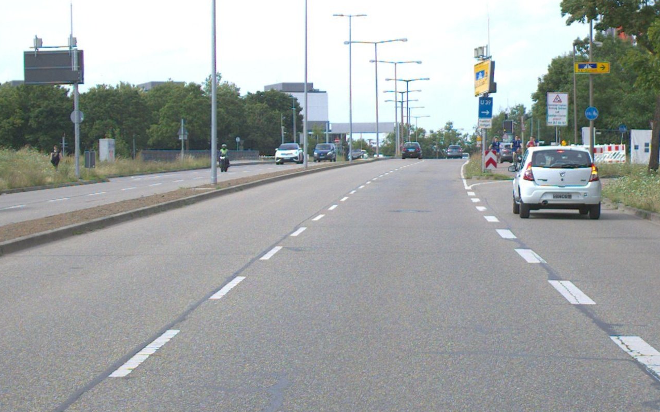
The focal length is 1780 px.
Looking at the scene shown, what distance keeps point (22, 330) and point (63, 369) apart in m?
2.54

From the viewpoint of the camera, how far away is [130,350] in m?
13.4

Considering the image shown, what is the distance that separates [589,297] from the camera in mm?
18185

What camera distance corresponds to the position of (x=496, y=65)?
7580cm

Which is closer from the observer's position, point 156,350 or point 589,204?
point 156,350

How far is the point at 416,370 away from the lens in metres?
12.3

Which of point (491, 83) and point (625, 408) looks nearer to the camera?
point (625, 408)

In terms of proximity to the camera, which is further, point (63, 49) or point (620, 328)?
point (63, 49)

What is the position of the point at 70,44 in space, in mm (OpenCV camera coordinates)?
(-11463, -7117, 78744)

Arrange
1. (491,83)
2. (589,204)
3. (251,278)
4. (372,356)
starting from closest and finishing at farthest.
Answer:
(372,356) → (251,278) → (589,204) → (491,83)

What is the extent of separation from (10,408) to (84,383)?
113 cm

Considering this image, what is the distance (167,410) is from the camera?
1045 centimetres

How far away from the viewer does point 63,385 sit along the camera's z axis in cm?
1148

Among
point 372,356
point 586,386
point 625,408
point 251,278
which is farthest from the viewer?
point 251,278

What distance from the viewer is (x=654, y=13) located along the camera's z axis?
183 feet

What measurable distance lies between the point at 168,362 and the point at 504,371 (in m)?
2.40

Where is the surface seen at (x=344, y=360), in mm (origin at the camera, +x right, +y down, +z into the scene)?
(103, 1102, 12773)

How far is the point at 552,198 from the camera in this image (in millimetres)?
36011

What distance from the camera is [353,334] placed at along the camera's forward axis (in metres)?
14.5

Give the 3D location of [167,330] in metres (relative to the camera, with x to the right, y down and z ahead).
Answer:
(-1.35, 1.03, 14.81)

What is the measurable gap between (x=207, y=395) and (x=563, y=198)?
2564 cm

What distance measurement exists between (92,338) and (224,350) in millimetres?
1293

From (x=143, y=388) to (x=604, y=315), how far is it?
6.52 metres
